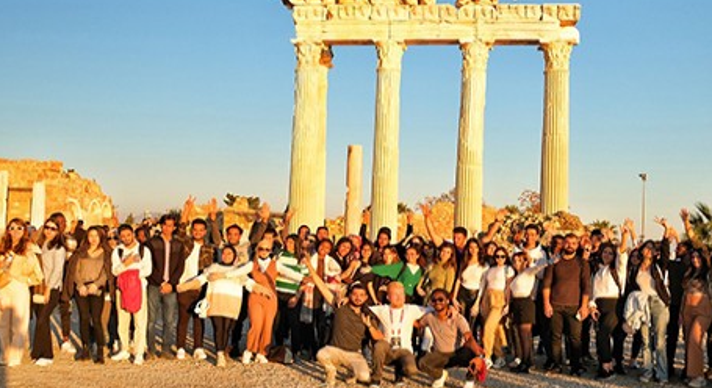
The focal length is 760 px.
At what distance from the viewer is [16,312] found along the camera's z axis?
856 cm

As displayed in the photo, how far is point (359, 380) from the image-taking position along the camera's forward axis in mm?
8206

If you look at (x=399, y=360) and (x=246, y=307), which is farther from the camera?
(x=246, y=307)

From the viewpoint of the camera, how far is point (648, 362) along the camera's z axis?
9.09 metres

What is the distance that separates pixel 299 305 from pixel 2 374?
3.61m

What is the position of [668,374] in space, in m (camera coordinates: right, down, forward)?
(3.81, 2.21, 9.34)

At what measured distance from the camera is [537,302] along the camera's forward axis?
9821 millimetres

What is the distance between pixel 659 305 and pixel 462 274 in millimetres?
2367

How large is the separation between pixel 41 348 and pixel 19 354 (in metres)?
0.28

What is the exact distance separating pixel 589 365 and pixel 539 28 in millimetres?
15984

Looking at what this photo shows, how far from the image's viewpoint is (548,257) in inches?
430

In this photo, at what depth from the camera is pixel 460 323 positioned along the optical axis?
8.30 metres

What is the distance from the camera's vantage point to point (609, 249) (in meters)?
9.25

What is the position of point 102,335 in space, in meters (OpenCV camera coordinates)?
(-3.04, 1.70, 8.99)

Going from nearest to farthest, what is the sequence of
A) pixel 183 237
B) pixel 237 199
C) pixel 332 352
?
pixel 332 352
pixel 183 237
pixel 237 199

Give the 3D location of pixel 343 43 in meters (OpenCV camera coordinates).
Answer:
(-0.41, -4.92, 25.05)

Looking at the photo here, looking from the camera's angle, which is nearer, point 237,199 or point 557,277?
point 557,277

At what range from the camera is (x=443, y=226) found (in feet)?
121

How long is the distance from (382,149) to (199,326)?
50.4 feet

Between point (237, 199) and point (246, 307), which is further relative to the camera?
point (237, 199)

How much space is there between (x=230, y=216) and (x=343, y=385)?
29.8 meters

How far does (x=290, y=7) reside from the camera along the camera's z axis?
25.3m

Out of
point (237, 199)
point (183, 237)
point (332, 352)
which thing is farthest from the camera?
point (237, 199)
